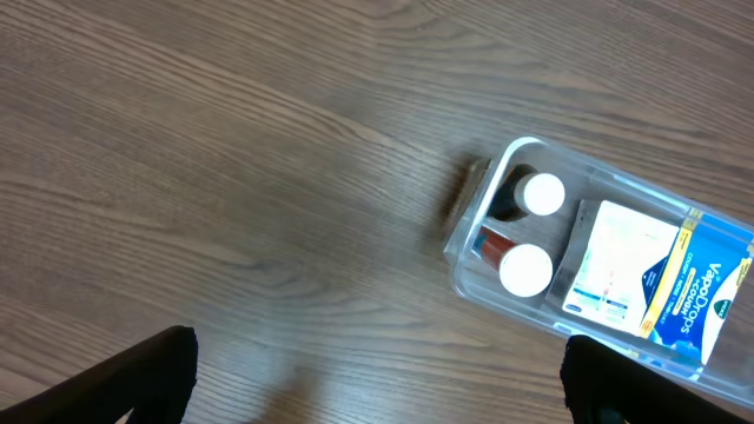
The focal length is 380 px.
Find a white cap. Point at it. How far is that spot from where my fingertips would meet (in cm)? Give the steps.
Where the fingertips would meet: at (375, 348), depth ≈ 9.5 cm
White cap: at (524, 270), depth ≈ 24.7 cm
Forward = object depth - fingertip depth = 24.7 - 9.5 = 15.2 cm
Right of the fingertips ≈ 9.5 cm
Down from the fingertips ≈ 0.3 cm
Total distance = sqrt(forward^2 + right^2 + down^2) = sqrt(15.2^2 + 9.5^2 + 0.3^2) = 17.9 cm
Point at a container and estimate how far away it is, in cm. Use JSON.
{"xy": [559, 160], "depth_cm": 29.7}
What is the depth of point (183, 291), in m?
0.377
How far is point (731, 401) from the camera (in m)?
0.418
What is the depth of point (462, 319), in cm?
39.4
